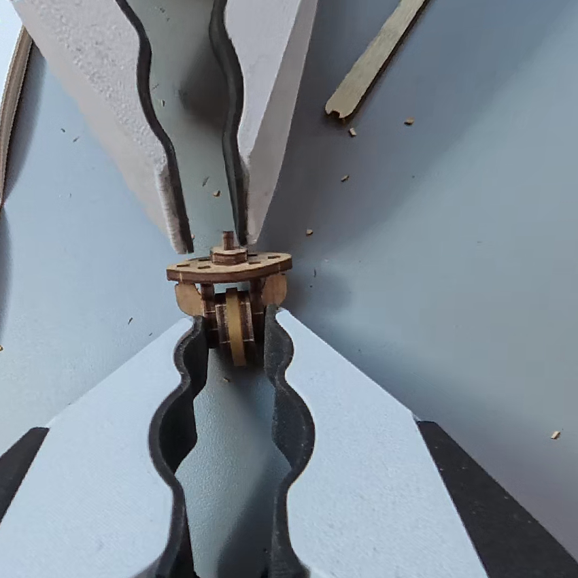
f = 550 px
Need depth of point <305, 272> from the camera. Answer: 16.1 cm.
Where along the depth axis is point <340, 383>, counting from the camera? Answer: 10.5 cm.
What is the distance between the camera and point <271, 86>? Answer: 13.2 cm.
